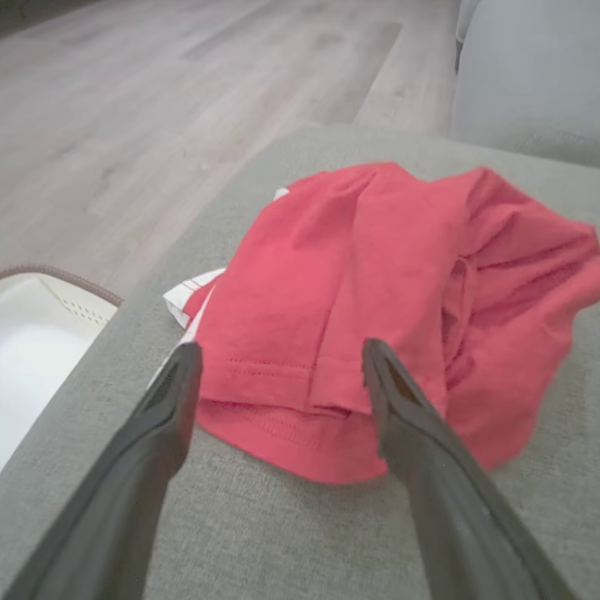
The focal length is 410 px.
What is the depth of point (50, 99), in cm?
124.6
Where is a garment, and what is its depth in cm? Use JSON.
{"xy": [441, 267], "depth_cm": 13.8}
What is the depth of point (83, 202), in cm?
91.8
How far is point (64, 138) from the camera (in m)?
1.092
